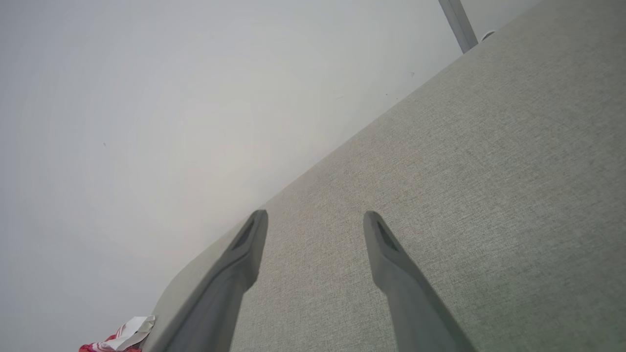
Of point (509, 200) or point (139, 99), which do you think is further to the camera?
point (139, 99)

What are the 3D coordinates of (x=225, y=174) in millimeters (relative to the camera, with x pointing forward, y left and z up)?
(655, 233, -2)

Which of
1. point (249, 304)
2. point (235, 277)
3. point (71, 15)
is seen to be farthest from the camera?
point (71, 15)

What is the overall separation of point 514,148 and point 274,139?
0.486 metres

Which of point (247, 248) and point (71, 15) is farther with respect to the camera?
point (71, 15)

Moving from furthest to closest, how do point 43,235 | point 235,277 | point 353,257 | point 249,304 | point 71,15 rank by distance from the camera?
point 43,235
point 71,15
point 249,304
point 353,257
point 235,277

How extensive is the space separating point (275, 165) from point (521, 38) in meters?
0.520

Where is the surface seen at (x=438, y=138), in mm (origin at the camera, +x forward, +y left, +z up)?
(250, -131, 37)

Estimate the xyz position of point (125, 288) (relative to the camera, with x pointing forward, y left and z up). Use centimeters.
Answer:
(90.1, 70.9, -43.8)

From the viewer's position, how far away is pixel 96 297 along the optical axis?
3.057 ft

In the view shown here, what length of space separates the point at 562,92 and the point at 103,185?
923 mm

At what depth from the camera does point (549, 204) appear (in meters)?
0.148

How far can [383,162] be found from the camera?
288 millimetres

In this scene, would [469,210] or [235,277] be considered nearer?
[235,277]

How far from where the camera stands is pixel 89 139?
1.930 feet

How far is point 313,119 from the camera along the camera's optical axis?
569 millimetres

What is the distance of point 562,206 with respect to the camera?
143 millimetres

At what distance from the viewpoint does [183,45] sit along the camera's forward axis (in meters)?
0.475

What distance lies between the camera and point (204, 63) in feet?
1.619

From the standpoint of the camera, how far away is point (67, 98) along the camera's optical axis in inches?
21.16

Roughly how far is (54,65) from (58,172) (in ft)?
0.985

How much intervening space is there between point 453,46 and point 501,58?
10.09 inches

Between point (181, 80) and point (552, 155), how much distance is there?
0.597 metres
